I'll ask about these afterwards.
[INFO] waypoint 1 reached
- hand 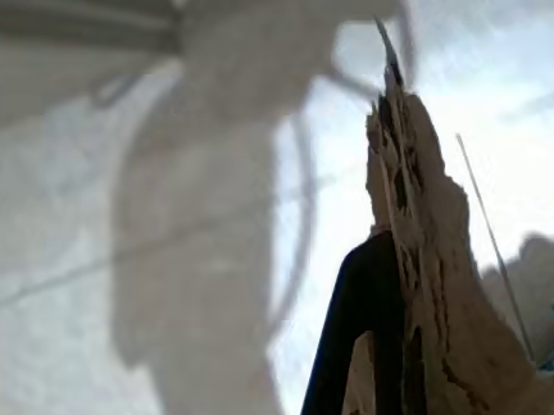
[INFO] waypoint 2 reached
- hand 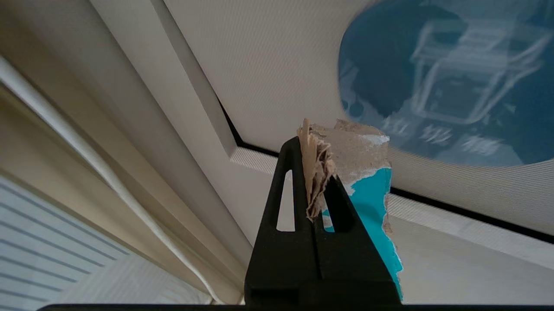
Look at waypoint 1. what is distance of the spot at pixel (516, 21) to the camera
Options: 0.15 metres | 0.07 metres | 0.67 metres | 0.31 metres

0.67 metres

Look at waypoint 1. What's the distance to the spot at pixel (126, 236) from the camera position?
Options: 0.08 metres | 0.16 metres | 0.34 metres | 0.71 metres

0.71 metres

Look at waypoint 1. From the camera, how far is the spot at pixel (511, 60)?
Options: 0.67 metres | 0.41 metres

0.67 metres

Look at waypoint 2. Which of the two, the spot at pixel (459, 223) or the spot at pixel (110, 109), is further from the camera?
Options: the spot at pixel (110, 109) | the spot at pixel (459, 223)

the spot at pixel (110, 109)

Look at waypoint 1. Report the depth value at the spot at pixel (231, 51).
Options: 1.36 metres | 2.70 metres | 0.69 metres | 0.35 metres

0.69 metres

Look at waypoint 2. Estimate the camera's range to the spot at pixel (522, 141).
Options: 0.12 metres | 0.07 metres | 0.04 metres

0.12 metres

